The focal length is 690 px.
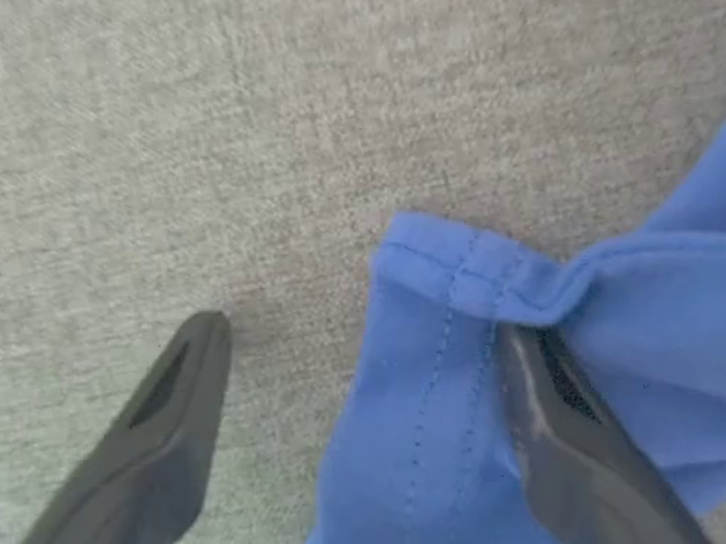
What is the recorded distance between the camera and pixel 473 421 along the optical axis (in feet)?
0.309

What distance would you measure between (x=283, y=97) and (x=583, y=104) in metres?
0.043

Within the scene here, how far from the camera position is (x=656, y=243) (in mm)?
85

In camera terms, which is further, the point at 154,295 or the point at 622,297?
the point at 154,295

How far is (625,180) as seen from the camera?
0.301 feet

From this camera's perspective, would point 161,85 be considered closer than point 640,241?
No

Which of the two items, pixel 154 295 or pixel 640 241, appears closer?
pixel 640 241

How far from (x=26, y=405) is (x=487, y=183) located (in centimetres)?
8.0

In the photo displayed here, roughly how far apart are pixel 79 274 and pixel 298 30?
5.1 cm

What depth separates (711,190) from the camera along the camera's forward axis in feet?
0.278

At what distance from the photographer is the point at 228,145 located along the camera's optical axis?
10.4 centimetres

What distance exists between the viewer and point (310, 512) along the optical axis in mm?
104

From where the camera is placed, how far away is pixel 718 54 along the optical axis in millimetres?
89

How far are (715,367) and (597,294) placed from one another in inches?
0.65

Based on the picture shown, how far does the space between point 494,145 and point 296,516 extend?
0.201ft

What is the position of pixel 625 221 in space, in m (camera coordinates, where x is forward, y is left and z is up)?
(0.092, -0.035, 0.007)

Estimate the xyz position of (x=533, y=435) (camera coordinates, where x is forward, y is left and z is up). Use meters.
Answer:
(0.079, -0.019, -0.019)

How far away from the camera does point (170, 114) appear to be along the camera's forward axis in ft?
0.346

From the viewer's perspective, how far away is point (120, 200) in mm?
108

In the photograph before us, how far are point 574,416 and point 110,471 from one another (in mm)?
51

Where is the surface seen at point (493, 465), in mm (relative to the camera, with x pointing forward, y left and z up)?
(95, -17, -26)
